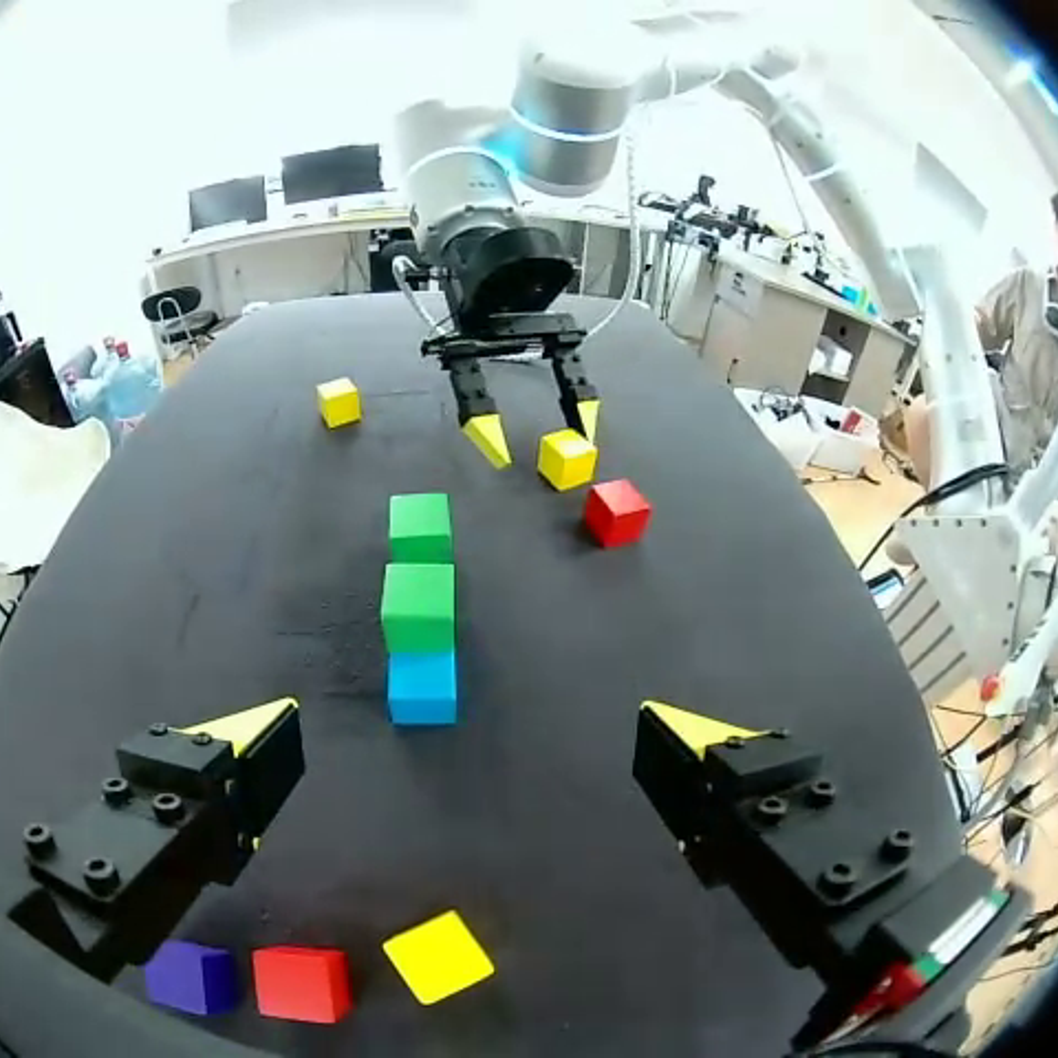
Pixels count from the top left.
Which is it in the photo: is the small matte green cube located at (417,519) to the left or to the right of the red cube located at (618,512)?
left
If the gripper fingers can only open to 1in, is the yellow cube located at (565,452) too wide to fit between them? Yes or no?
yes
If the small matte green cube located at (417,519) marks the destination, how far should the yellow cube located at (565,452) travel left/right, up/down and forward/back as the camera sees it? Report lengths in inches.
left 3.7, down 2.0, back 3.6
